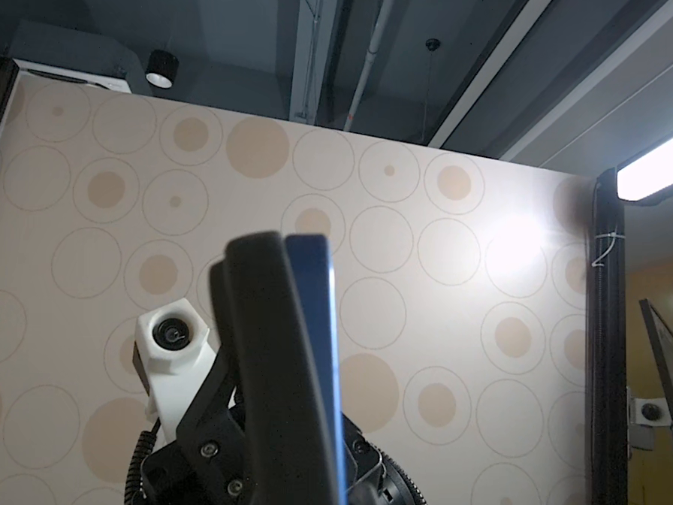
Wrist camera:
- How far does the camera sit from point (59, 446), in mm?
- 704 mm
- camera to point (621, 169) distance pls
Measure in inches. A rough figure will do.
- 31 in
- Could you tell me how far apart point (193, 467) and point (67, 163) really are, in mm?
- 715 mm
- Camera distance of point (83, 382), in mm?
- 725 mm
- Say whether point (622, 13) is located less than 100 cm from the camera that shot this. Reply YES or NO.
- NO
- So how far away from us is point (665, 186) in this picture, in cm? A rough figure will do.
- 73 cm
